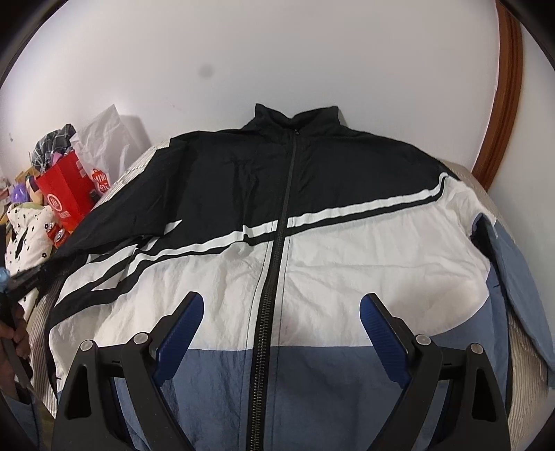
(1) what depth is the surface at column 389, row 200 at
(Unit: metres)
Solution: About 0.291 m.
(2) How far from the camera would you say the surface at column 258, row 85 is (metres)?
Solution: About 0.404 m.
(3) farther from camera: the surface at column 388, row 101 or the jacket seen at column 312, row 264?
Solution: The surface at column 388, row 101.
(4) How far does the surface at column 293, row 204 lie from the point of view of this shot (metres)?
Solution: About 0.289 m.
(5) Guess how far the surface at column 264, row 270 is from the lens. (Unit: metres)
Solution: About 0.205 m.
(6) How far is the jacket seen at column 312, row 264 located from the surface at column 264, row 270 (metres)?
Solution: About 0.051 m.
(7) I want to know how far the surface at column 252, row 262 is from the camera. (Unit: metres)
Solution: About 0.213 m.
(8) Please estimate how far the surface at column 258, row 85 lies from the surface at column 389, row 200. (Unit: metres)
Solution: About 0.374 m.
